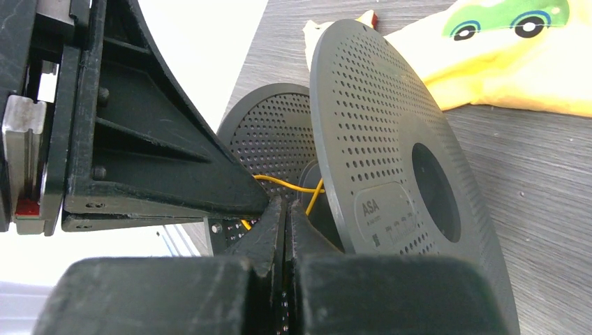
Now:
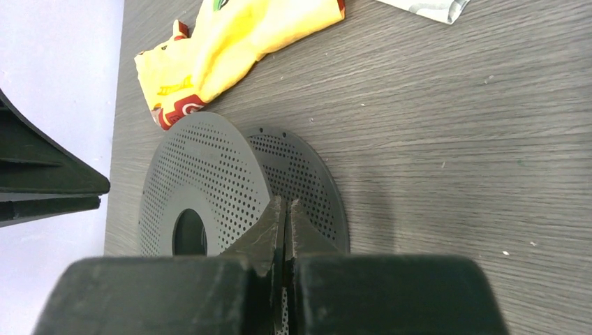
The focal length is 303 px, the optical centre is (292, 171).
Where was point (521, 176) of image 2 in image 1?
out of view
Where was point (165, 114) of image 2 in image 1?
hidden
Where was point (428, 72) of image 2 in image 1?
out of view
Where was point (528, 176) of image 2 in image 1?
out of view
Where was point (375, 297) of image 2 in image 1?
on the gripper
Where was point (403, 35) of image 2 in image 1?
out of view
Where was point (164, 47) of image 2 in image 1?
hidden
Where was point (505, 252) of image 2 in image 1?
out of view
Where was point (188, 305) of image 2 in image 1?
on the gripper
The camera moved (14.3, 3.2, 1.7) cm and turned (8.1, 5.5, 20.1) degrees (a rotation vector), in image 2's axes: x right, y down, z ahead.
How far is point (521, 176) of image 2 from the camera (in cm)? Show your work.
Match in image 1: out of view, so can't triangulate
Depth by eye ≈ 14.0 cm
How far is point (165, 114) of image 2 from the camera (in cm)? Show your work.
Match in image 1: hidden, so can't triangulate
Depth by eye ≈ 33.6 cm
